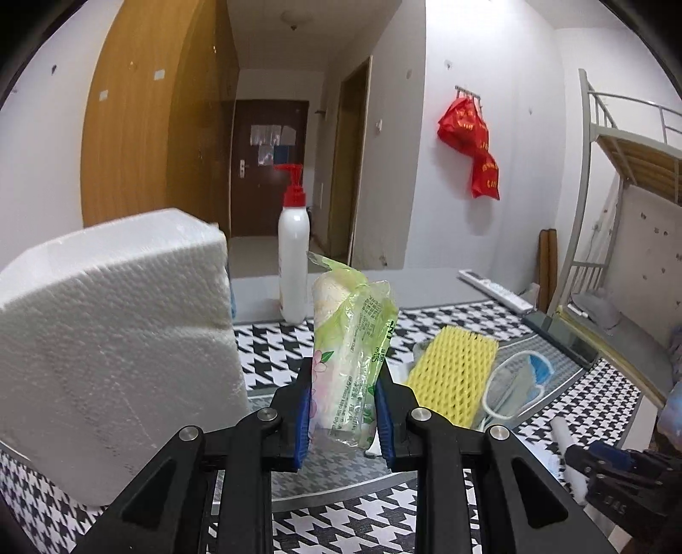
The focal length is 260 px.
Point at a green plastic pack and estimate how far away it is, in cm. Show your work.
Pixel: (356, 312)
Opposite edges: (314, 350), (386, 350)
Size in the image = 386 - 314 = 72 px
Real size ~ 2.9 cm
Distance from the camera = focal length * real size / size in the image = 260 * 2.9 / 72 = 10.5 cm
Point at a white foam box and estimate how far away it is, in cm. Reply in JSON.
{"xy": [119, 347], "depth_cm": 8.4}
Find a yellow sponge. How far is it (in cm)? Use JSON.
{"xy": [448, 377], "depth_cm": 21.3}
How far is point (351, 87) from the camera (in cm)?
207.0
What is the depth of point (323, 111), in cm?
276.9
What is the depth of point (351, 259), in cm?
227.2
